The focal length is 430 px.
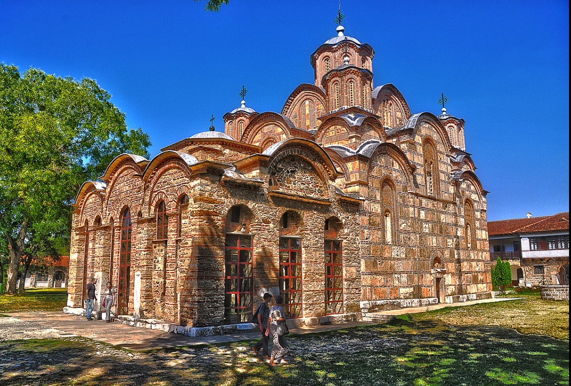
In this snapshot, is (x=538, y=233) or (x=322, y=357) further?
(x=538, y=233)

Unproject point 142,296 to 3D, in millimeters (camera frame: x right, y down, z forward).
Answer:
(-4360, 3171, 13023)

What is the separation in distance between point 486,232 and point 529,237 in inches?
487

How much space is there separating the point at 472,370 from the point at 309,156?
26.9ft

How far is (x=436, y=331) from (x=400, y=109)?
1479cm

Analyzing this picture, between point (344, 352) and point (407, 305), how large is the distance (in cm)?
1034

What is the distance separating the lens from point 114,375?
22.5ft

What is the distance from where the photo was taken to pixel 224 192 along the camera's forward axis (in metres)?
11.6

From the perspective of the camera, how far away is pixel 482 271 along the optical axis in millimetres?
24562

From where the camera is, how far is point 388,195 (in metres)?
18.7

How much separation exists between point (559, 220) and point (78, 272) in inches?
1439

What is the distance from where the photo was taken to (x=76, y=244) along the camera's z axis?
1748 cm

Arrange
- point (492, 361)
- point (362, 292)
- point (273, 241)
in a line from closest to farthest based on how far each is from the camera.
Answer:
point (492, 361)
point (273, 241)
point (362, 292)

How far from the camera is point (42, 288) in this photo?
49.1 meters

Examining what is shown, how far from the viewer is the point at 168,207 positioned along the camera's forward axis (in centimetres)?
1252

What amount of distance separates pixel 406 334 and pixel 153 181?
868 centimetres

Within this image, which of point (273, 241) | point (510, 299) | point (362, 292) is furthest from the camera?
point (510, 299)

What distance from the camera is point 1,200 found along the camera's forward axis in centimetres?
2306

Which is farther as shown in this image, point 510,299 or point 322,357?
point 510,299

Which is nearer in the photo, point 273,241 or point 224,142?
point 273,241

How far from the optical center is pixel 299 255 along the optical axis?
44.0 ft

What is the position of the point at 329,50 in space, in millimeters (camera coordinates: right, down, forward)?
(2459, -7933, 23656)

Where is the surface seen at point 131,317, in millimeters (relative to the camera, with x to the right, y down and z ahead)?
(-4713, 3836, 13047)
